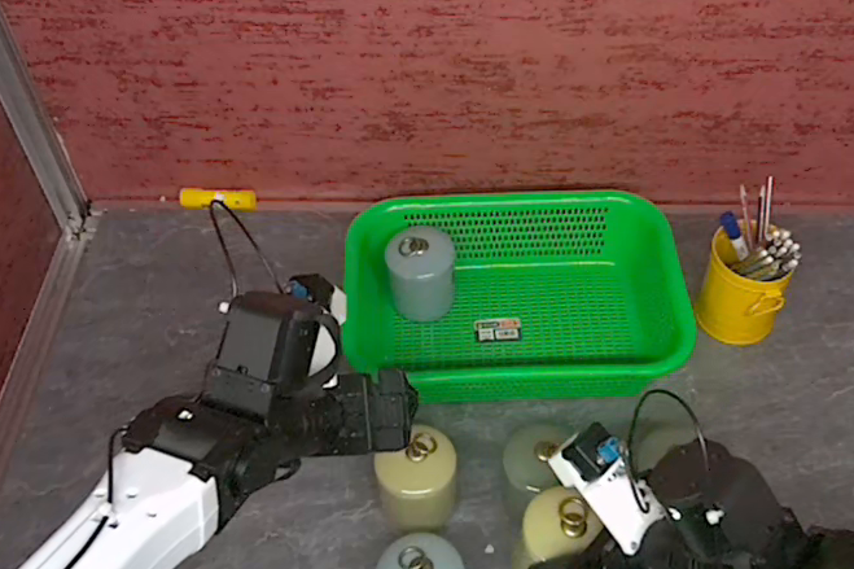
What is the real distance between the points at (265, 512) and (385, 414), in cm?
27.8
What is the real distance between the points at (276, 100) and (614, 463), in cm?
67.7
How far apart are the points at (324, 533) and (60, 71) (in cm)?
62.8
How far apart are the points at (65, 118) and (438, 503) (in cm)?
68.3
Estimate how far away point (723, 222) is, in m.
1.06
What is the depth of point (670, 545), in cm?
67.5
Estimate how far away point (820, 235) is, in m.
1.21
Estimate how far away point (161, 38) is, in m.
1.07
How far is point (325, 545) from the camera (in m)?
0.94
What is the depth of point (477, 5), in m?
1.03
